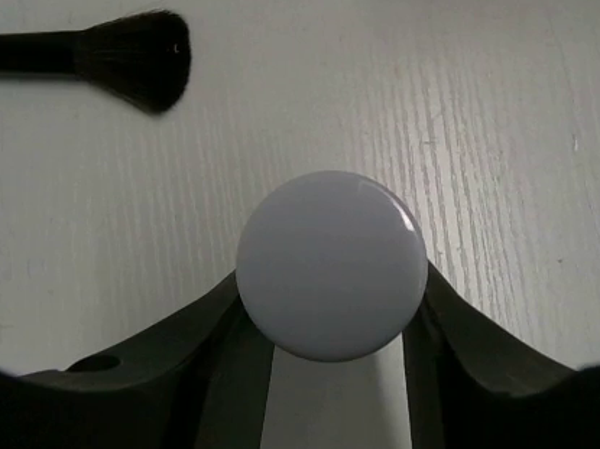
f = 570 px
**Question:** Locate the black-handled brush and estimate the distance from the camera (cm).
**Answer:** (119, 59), 21.1 cm

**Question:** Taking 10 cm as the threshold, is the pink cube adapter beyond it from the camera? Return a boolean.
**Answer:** I can't spot any pink cube adapter.

